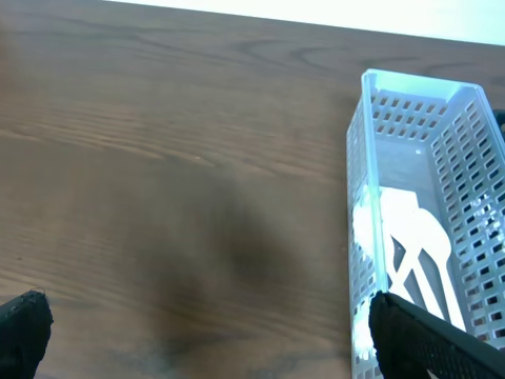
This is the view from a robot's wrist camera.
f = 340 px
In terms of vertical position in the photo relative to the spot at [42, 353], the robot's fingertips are further up.
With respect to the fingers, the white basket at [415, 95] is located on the right.
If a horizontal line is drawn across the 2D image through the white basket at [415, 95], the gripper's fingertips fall below it.
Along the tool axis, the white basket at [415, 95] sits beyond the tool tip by 32.4 cm.
